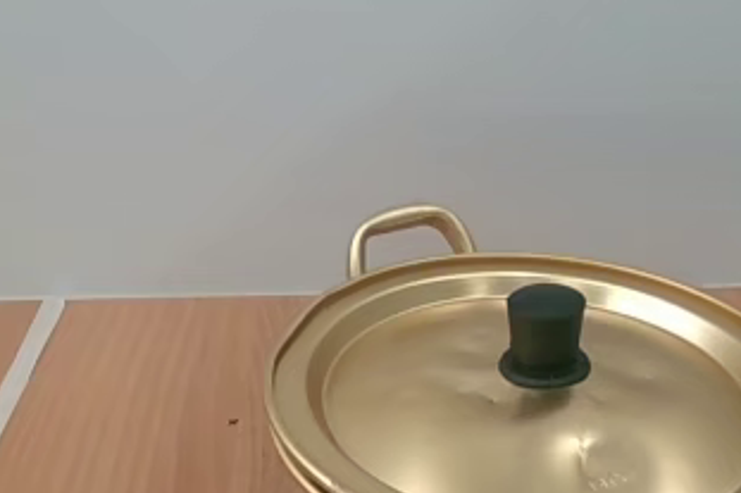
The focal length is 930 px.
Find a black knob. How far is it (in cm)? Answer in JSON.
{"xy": [542, 334], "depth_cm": 27.3}
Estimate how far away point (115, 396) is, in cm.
41.8
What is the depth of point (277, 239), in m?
0.483
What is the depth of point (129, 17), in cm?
42.4
